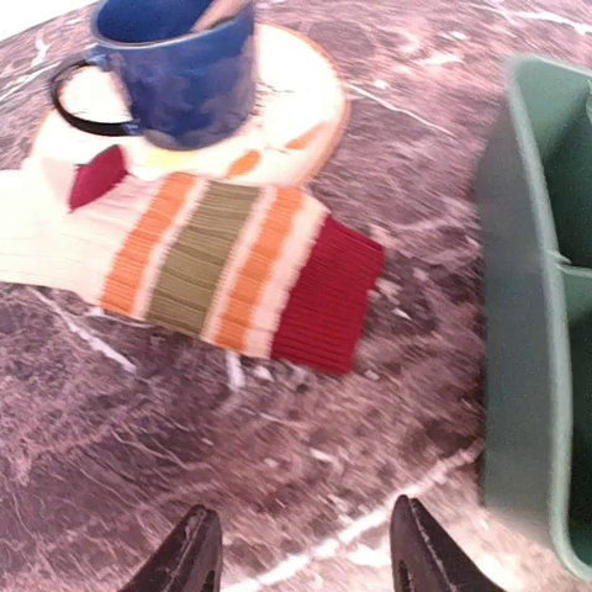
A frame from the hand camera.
Operator: Which way across the photo must the tray at (517,308) be dragged so that it reaches the mug at (178,62)? Answer right or left.
Robot: left
Operator: The coaster at (295,99) is the target. Which way does the mug at (178,62) have to move in the image to reach it, right or left?
Robot: right
Operator: Which way do you shift the gripper sideways to widen the gap between it and the striped sock at (178,265)?
Robot: right
Operator: As the frame is displayed, does the mug at (178,62) sit down or up from the striped sock at (178,265)?
Robot: up
Operator: Would the fingertips go beyond being level with the striped sock at (178,265) if the gripper moved 30 cm the way it points?
Robot: Yes.
Operator: On the screen, to get to the tray at (517,308), which vertical direction does the coaster at (295,99) need to take?
Robot: down
Operator: Is the tray at (517,308) farther from the camera or closer to it than the coaster at (295,99)?
Robot: closer
Operator: depth check: moving the coaster at (295,99) to the mug at (178,62), does it go closer to the camera or farther from it?
Robot: closer
